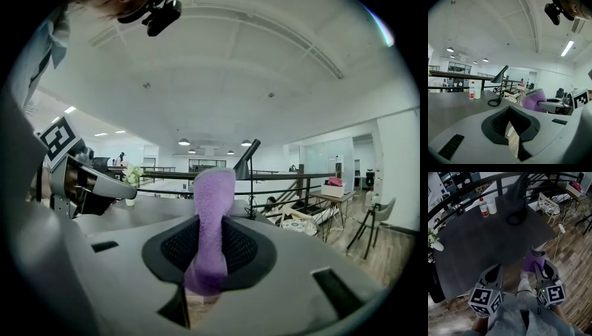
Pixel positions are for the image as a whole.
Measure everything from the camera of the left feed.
Say the depth of the cloth @ column 211, row 217. Answer in metres.
0.09m
Say the depth of the spot at column 237, row 111. Answer in metres.
3.61m
Say the depth of the spot at column 147, row 197. Answer in metres.
0.87m
Say the depth of the spot at column 211, row 203. Answer in metres.
0.10m
Say the depth of the spot at column 140, row 127. Answer in metres.
3.09m
